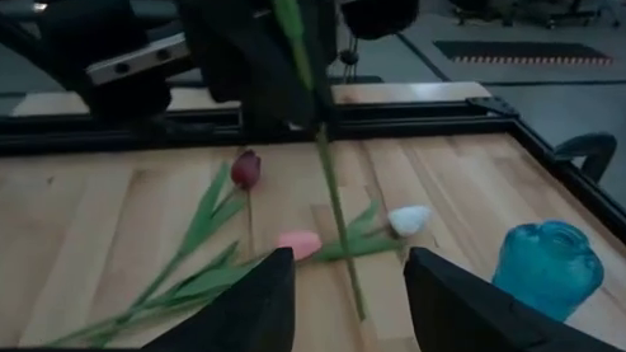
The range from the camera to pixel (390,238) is forty-one centimetres.
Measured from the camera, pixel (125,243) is forty centimetres away.
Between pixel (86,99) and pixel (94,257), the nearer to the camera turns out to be pixel (86,99).
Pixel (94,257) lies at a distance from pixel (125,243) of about three centimetres.
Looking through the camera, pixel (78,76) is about twenty centimetres away.
